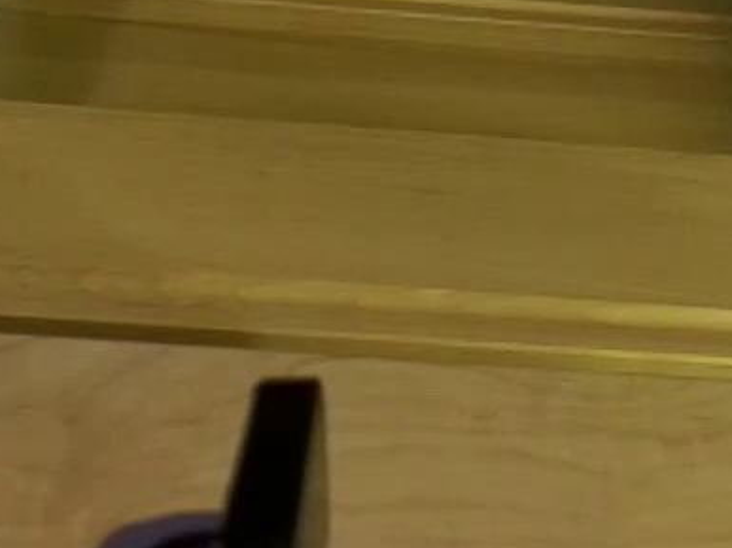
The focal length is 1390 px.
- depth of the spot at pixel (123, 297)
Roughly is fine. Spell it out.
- Seventy-two centimetres.
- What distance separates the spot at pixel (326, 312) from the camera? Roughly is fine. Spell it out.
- Seventy-two centimetres.
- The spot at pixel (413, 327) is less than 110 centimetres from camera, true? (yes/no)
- Yes.
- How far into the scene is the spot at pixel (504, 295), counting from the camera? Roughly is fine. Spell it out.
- Seventy-three centimetres.
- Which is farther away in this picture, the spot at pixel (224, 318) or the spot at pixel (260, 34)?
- The spot at pixel (260, 34).
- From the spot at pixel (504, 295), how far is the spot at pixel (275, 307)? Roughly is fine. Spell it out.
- Twelve centimetres.
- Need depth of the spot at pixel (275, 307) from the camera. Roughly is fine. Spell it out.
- Seventy-two centimetres.
